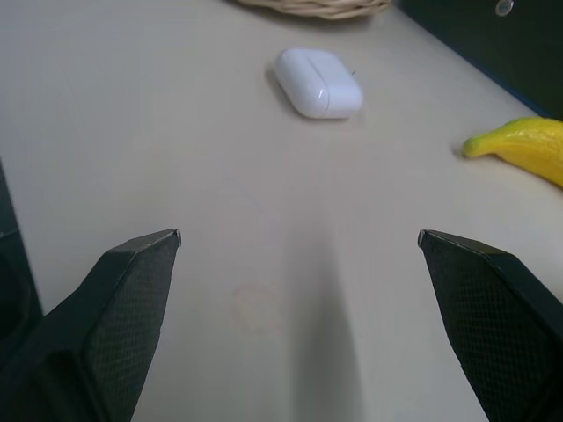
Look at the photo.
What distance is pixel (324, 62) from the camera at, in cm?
21.7cm
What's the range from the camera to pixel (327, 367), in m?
0.120m
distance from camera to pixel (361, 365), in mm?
123mm
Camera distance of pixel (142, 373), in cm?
7.3cm
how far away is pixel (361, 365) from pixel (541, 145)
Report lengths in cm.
21.2cm
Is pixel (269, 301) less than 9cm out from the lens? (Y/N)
N
